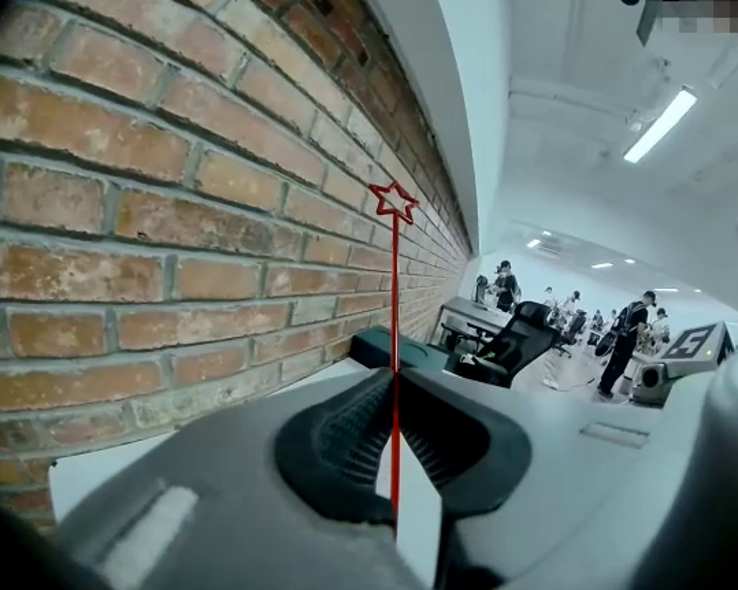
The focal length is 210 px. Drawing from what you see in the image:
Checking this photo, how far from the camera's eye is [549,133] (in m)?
1.45

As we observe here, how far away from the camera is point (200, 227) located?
181 mm

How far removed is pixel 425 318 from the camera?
1328mm

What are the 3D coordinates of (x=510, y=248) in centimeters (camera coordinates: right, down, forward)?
(331.0, -104.4, 413.8)

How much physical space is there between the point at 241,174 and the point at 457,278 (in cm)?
230.6

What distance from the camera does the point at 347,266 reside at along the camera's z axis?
16.80 inches

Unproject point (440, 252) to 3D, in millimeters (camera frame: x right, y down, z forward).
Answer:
(393, -232, 1082)

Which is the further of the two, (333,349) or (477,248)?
(477,248)

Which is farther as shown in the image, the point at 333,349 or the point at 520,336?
the point at 520,336

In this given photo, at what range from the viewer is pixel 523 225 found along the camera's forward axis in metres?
2.28

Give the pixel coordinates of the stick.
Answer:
[395, 322]

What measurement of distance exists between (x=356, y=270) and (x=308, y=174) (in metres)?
0.24

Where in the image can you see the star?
(390, 201)

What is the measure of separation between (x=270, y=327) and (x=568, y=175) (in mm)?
3573

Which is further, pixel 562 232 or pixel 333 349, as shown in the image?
pixel 562 232

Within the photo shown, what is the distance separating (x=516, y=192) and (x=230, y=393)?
329.2 centimetres

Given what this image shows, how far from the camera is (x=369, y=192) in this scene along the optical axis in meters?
0.39

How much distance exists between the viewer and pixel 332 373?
48.0cm

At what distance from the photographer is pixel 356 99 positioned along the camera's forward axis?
25.9cm
